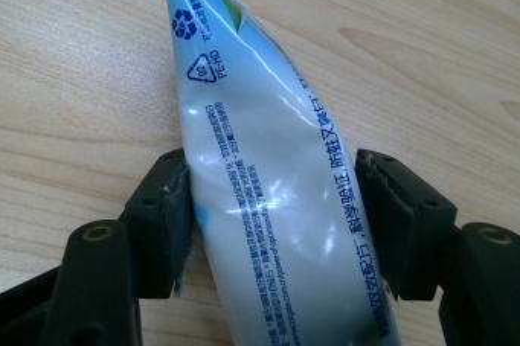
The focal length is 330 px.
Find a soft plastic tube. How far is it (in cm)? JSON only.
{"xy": [269, 201], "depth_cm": 6.8}
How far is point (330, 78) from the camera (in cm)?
12.4
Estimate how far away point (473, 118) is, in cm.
13.4
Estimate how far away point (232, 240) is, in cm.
7.0
